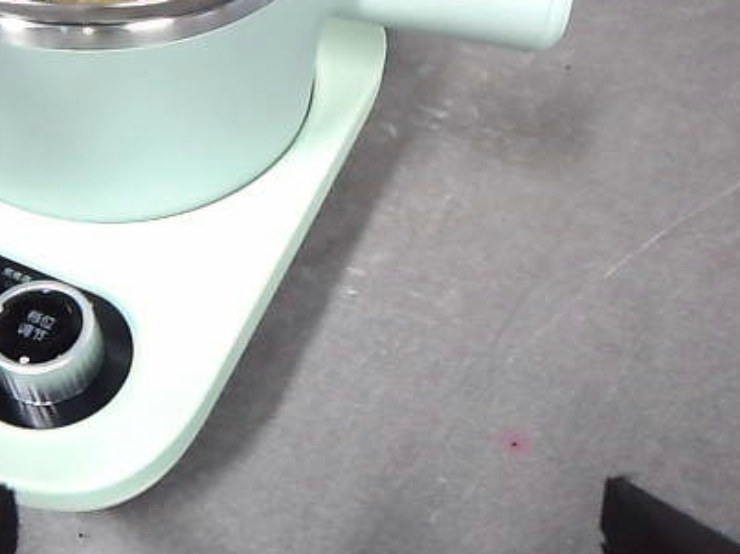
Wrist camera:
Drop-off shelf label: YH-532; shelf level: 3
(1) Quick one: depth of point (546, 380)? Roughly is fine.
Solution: around 345 millimetres
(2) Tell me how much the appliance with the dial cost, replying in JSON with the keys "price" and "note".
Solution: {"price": null, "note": "The price can't be told from the photo."}
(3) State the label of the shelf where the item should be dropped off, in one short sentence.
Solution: The drop-off shelf label is YH-532.
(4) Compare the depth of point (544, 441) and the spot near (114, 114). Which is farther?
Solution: point (544, 441)
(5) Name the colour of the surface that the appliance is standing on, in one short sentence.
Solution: The surface is grey.
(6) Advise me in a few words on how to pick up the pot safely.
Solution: Grip it by the side handle.
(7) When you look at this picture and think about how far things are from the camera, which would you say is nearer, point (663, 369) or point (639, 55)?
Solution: point (663, 369)
